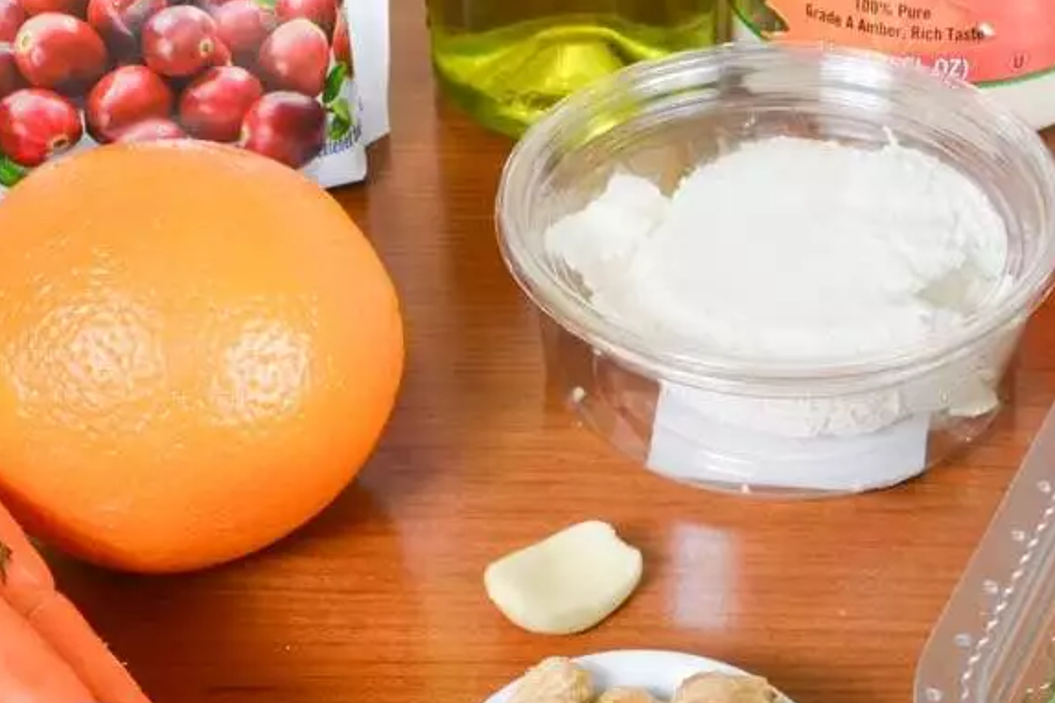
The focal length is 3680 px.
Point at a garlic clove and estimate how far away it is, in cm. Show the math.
Position in the image: (566, 580)
Edges: (492, 602), (643, 558)
Span in the image = √((643 − 492)² + (602 − 558)²) = 157 px
Actual span ≈ 3.0 cm
Distance = focal length × actual span / span in the image = 3680 × 3.0 / 157 = 70.3 cm
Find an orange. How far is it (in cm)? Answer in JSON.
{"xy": [164, 352], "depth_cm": 65.2}
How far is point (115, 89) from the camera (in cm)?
74.8
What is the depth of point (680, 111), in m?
0.776
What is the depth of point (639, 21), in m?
0.812
